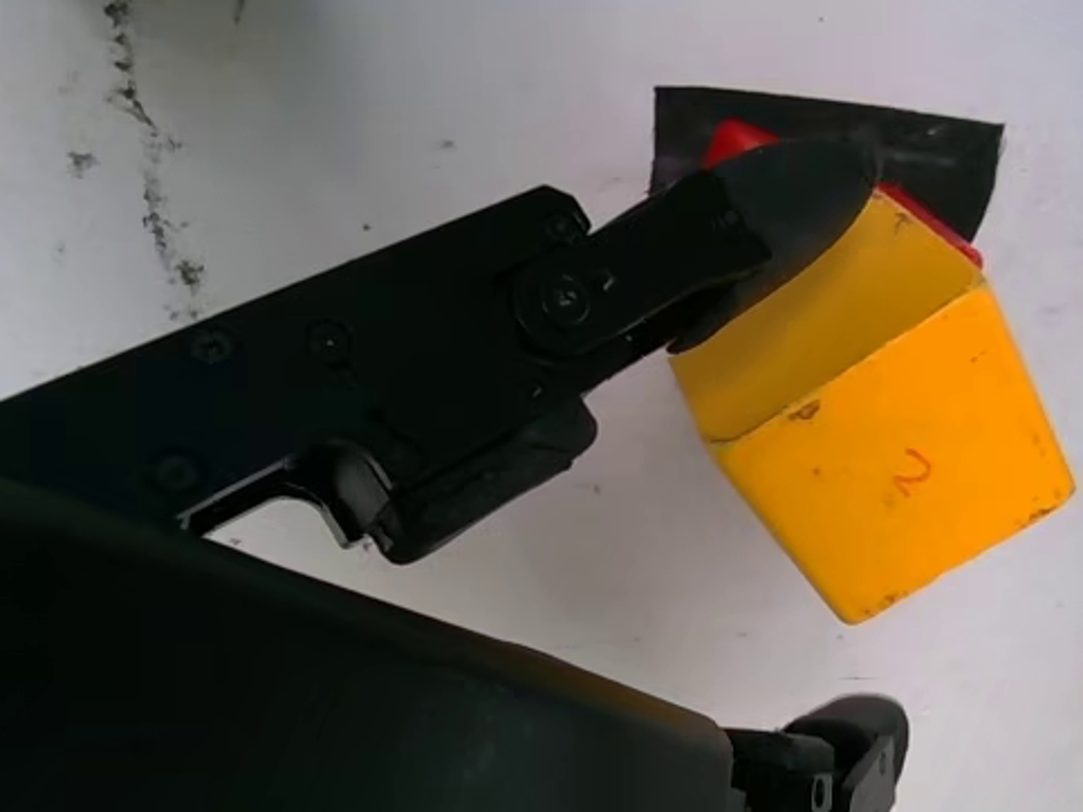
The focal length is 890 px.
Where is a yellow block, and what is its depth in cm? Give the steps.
Pixel: (864, 404)
Opposite edges: (756, 513), (1004, 323)
Apparent size = sqrt((1004 - 756)**2 + (513 - 323)**2) = 312 px
Actual size ~ 4.5 cm
Distance from the camera = focal length * actual size / apparent size = 890 * 4.5 / 312 = 12.8 cm
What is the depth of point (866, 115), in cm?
20.0
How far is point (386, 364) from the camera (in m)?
0.082
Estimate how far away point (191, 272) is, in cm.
19.3
